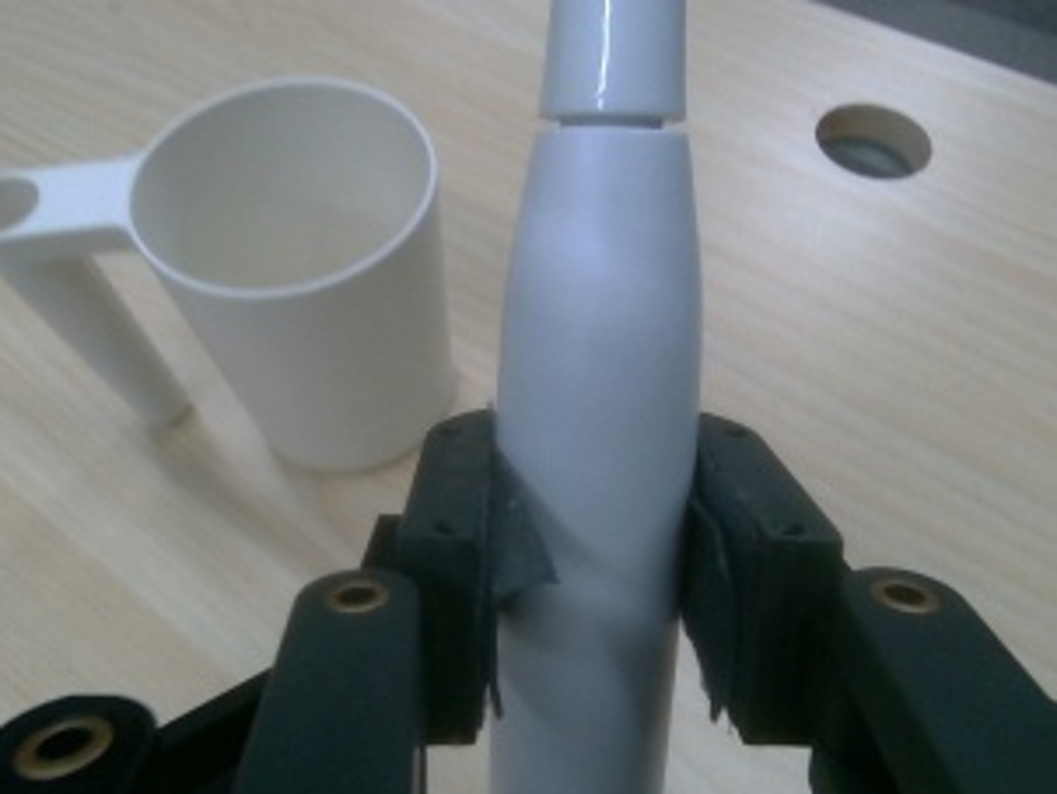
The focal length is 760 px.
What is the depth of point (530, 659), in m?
0.093
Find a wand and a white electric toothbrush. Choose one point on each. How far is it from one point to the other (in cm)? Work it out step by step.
Wand: pixel (596, 435), depth ≈ 8.5 cm
White electric toothbrush: pixel (596, 351), depth ≈ 8.2 cm
Gap in the image plane ≈ 0.9 cm
Depth gap = 8.5 - 8.2 = 0.3 cm
Straight-line distance = √(gap in the image plane² + depth gap²) = √(0.9² + 0.3²) = 0.9 cm
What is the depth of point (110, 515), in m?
0.251
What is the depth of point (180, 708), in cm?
22.1
